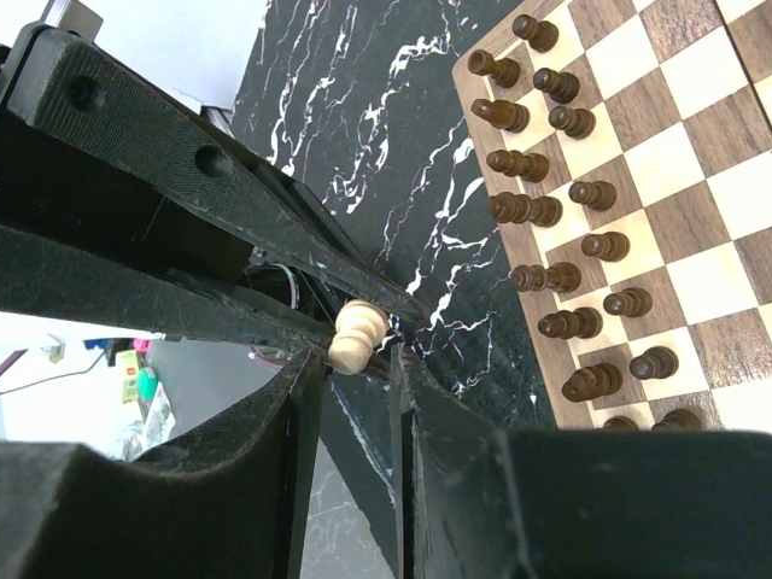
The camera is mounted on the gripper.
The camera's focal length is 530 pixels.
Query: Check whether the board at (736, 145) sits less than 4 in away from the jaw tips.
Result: no
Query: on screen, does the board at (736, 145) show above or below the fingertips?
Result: above
